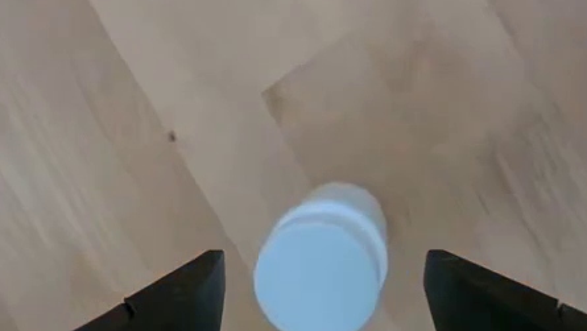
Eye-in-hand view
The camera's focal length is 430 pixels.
[INFO] greater camera distance (the spot at (499, 12), the spot at (230, 282)): the spot at (230, 282)
[INFO] the spot at (331, 182) depth (from camera): 19.1 cm
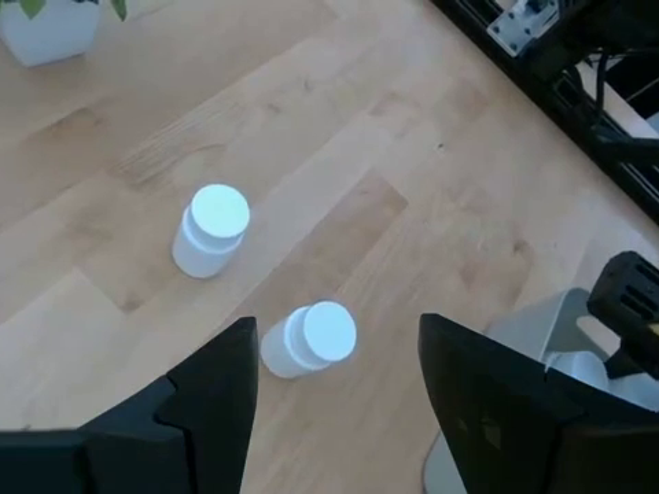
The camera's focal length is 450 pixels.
[INFO] greater camera distance (the spot at (261, 449), the spot at (530, 173)): the spot at (530, 173)
[INFO] the spot at (153, 203) depth (from camera): 31.0 cm
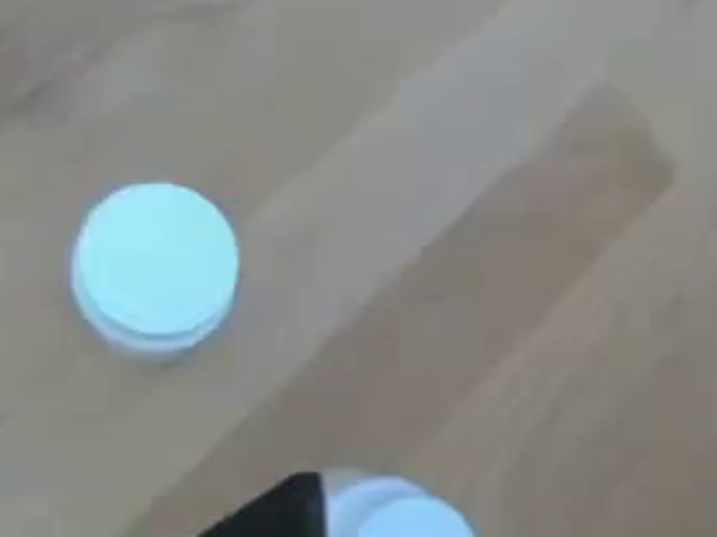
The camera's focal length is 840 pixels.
[INFO] greater camera distance (the spot at (601, 424), the spot at (11, 120)): the spot at (601, 424)
[INFO] the spot at (97, 499) depth (from camera): 24.4 cm
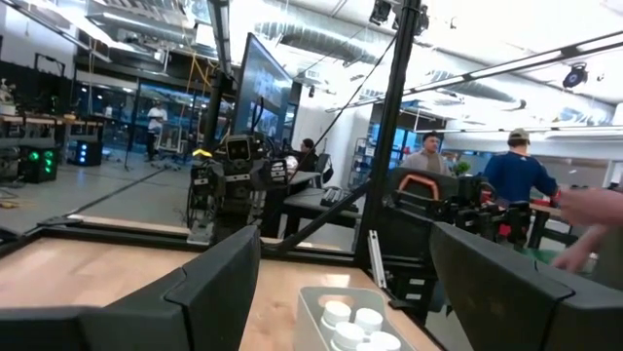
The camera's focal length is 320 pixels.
[INFO] greater camera distance (the spot at (415, 297), the spot at (191, 130)): the spot at (191, 130)
[INFO] the spot at (62, 222) depth (from camera): 67.6 cm
